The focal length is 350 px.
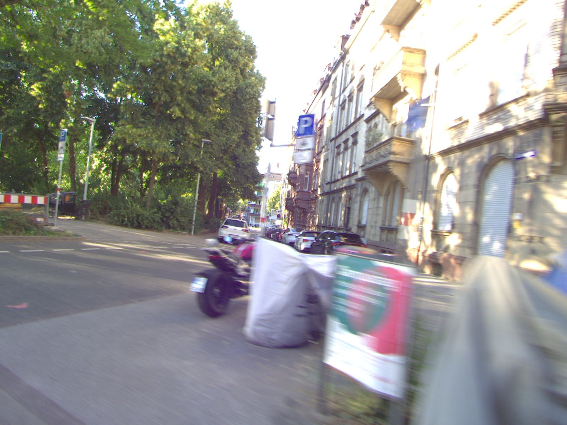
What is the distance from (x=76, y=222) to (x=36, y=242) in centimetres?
647

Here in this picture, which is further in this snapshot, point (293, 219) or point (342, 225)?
point (293, 219)

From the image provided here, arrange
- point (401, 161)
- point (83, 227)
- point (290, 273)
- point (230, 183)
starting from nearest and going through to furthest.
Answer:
1. point (290, 273)
2. point (83, 227)
3. point (401, 161)
4. point (230, 183)

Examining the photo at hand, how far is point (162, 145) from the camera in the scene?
49.3 feet

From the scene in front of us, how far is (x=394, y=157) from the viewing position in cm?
1509

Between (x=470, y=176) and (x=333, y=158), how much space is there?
18.9 m

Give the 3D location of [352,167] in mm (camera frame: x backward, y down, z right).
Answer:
(-25291, -3097, 4893)

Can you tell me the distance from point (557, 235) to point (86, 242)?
12.5 m

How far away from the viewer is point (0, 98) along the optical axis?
2126 centimetres

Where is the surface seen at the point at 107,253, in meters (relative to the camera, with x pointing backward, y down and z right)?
(-8.76, 1.02, -4.52)

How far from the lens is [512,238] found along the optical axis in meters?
9.53

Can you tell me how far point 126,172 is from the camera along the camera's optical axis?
26937 mm

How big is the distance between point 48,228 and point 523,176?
14070 mm

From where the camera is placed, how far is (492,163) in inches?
426

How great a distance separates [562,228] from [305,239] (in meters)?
13.9

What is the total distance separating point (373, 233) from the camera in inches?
747

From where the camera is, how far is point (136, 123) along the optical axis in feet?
56.9

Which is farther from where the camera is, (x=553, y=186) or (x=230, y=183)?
(x=230, y=183)

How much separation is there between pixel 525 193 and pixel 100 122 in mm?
19399

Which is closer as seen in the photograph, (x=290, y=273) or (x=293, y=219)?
(x=290, y=273)

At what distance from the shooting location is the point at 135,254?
30.5ft

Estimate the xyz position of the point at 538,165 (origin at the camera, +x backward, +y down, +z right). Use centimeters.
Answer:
(-908, -111, 636)

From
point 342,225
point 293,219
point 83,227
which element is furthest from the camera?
point 293,219
